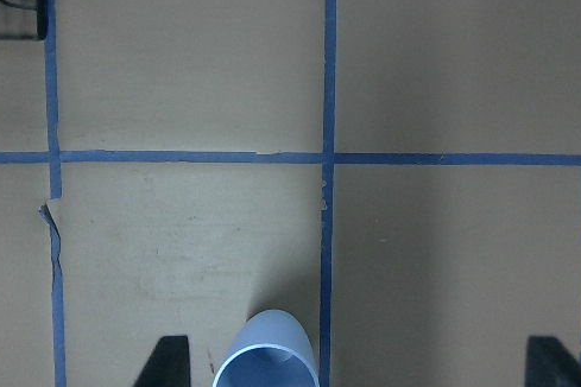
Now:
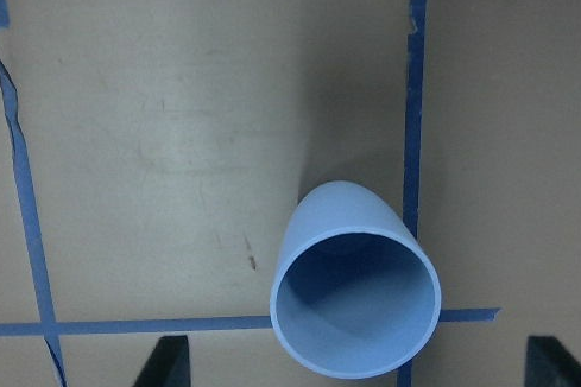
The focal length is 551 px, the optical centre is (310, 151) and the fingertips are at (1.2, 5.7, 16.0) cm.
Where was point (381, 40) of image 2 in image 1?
[303, 213]
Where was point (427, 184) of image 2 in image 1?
[336, 314]
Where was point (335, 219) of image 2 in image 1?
[260, 336]
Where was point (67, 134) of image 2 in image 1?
[91, 270]
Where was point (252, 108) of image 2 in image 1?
[216, 256]
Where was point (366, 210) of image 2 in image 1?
[283, 332]
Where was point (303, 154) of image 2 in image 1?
[250, 290]
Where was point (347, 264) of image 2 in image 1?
[270, 370]
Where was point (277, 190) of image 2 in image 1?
[231, 315]
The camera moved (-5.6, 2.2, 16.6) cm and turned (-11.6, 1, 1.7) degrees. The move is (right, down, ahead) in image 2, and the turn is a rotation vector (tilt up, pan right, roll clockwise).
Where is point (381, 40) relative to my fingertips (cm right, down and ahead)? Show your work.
Same point in image 1: (303, 213)
Lens distortion: small
With the camera's turn undone = (303, 213) rotated by (11.6, -1, -1.7) degrees = (294, 101)
Parallax in x = 294 - 381 = -87 px
Pixels from centre = 294 - 310 = -16 px
Depth = (focal length · move right - pixels from centre · move ahead) / parallax = (551 · (-5.6) - (-16) · 16.6) / (-87) = (-3085.6 - (-265.6)) / (-87) = -2820 / (-87) = 32.4 cm
Right of the camera = (x - centre x) · depth / focal length = (381 - 310) · 32.4 / 551 = 4.2 cm
Down from the camera = (y - centre y) · depth / focal length = (40 - 151) · 32.4 / 551 = -6.5 cm
From the fingertips = (right, down, depth) - fingertips = (4.2, -6.5, 32.4) - (1.2, 5.7, 16.0) = (3.0, -12.2, 16.4) cm
Would the fingertips close on that exact spot? no
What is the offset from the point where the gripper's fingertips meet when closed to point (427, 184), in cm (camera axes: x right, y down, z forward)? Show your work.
Same point in image 1: (336, 314)
Lens distortion: small
With the camera's turn undone = (336, 314) rotated by (11.6, -1, -1.7) degrees = (329, 197)
Parallax in x = 329 - 427 = -98 px
Pixels from centre = 329 - 310 = 19 px
Depth = (focal length · move right - pixels from centre · move ahead) / parallax = (551 · (-5.6) - 19 · 16.6) / (-98) = (-3085.6 - 315.4) / (-98) = -3401 / (-98) = 34.7 cm
Right of the camera = (x - centre x) · depth / focal length = (427 - 310) · 34.7 / 551 = 7.4 cm
Down from the camera = (y - centre y) · depth / focal length = (184 - 151) · 34.7 / 551 = 2.1 cm
From the fingertips = (right, down, depth) - fingertips = (7.4, 2.1, 34.7) - (1.2, 5.7, 16.0) = (6.2, -3.6, 18.7) cm
Would the fingertips close on that exact spot? no
